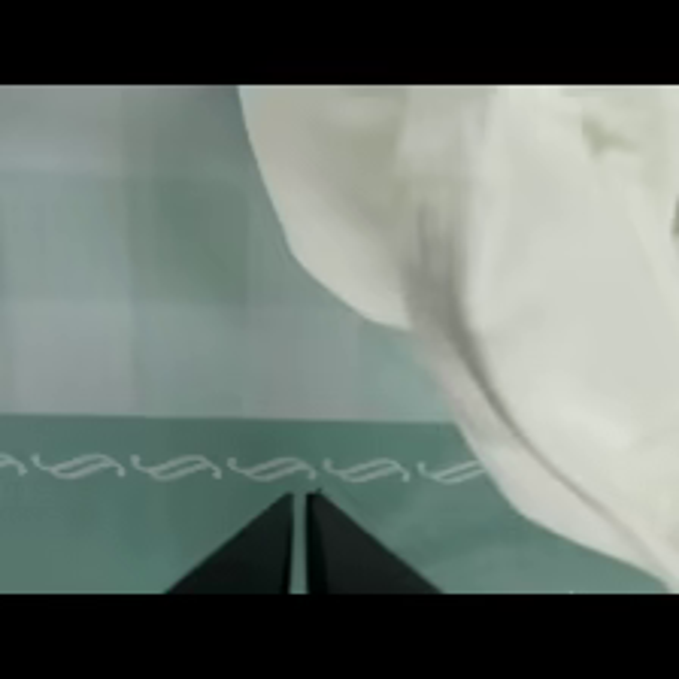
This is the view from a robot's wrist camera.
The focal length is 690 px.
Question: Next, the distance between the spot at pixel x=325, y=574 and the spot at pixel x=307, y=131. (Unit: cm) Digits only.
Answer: 12.7

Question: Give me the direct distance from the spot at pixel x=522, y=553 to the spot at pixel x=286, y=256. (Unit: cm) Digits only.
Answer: 15.6

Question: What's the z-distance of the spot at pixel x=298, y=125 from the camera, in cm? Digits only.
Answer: 20.5

